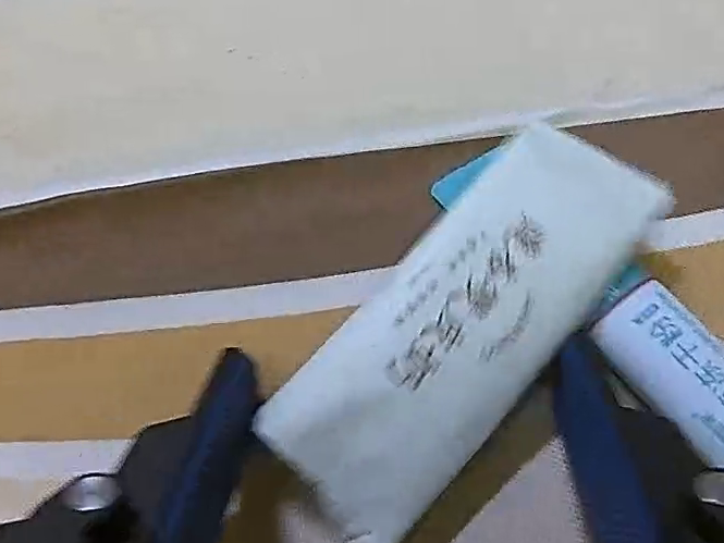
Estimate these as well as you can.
will need to grip the pale green tissue pack @ (467,336), how wide is it
In cm, please. Reply in plain English. Answer: In reality, the pale green tissue pack @ (467,336) is 3.2 cm wide.
Distance of the pale green tissue pack @ (467,336) from the lens, in cm? Reply in plain English. Answer: Relative to the camera, the pale green tissue pack @ (467,336) sits at a depth of 11.3 cm.
Estimate the true distance between the pale green tissue pack @ (467,336) and the white tube-shaped wrapper @ (707,385). In cm, please. Reply in plain English. Answer: The direct distance between the pale green tissue pack @ (467,336) and the white tube-shaped wrapper @ (707,385) works out to 4.5 cm.
Between the white tube-shaped wrapper @ (707,385) and the striped tablecloth @ (70,140), which is nearer the lens? Reply in plain English. Answer: Checking the striped tablecloth @ (70,140) against the white tube-shaped wrapper @ (707,385), the one with less depth is the white tube-shaped wrapper.
